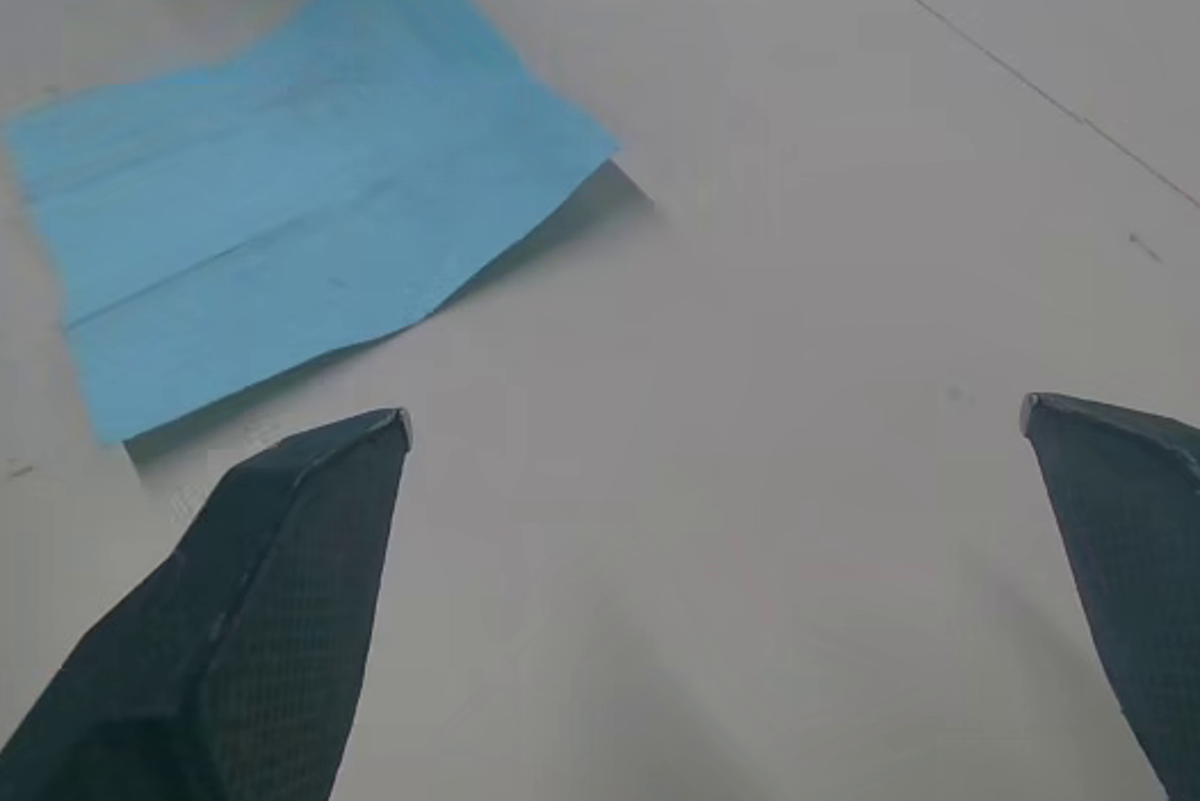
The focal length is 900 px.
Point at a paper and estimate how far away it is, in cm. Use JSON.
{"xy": [247, 215], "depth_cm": 22.7}
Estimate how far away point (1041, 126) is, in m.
0.243
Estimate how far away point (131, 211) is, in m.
0.229
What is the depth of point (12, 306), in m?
0.219
